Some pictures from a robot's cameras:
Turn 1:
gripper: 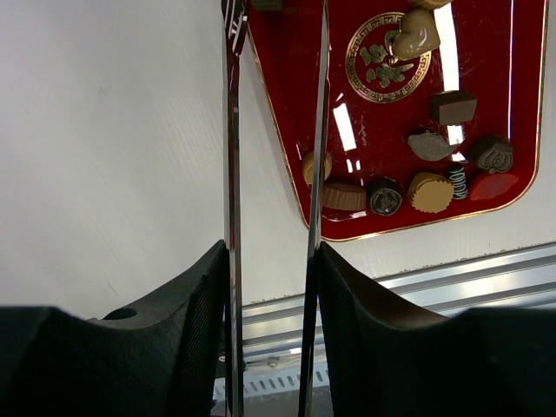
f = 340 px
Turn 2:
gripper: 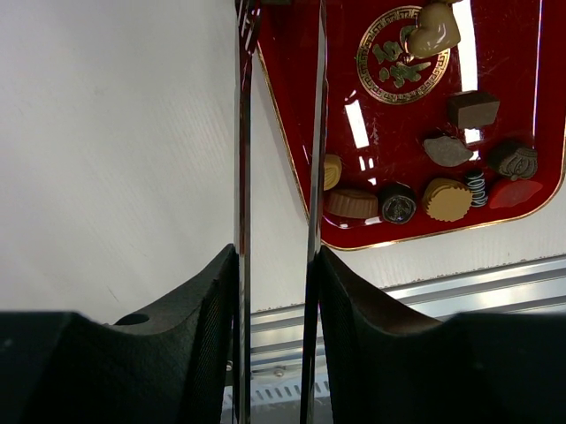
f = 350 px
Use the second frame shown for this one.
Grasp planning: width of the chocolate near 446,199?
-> 3.1 cm
